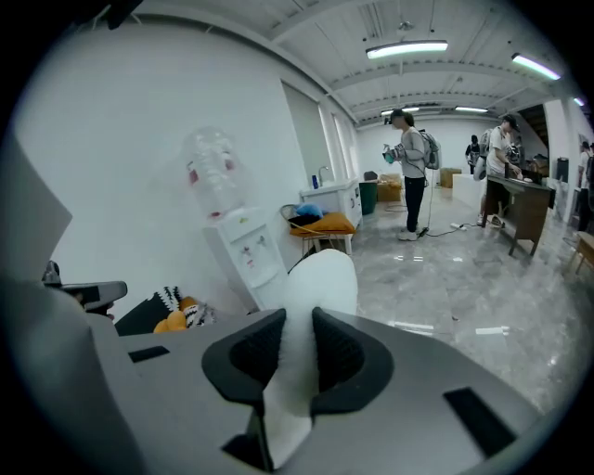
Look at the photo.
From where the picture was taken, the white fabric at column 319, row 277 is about 0.4 ft away.
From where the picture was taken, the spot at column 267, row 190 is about 4.0 ft away.
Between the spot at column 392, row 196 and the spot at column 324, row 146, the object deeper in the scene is the spot at column 392, row 196.
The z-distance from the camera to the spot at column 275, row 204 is 4.3 ft.
